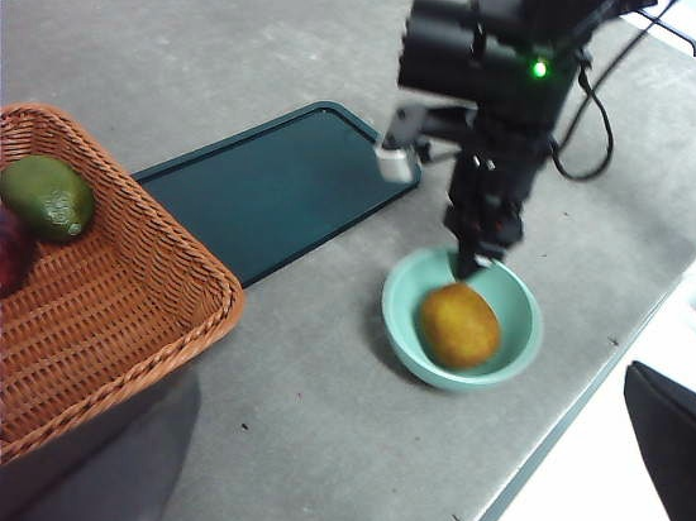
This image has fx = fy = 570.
- the bowl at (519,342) offset from the gripper tips along pointing direction: 28.4cm.
- the yellowish fruit sideways distance from gripper: 3.2cm to the right.
- forward distance from the gripper tips along the gripper's axis to the yellowish fruit: 28.5cm.
- side shift to align with the bowl: 8.0cm to the right.
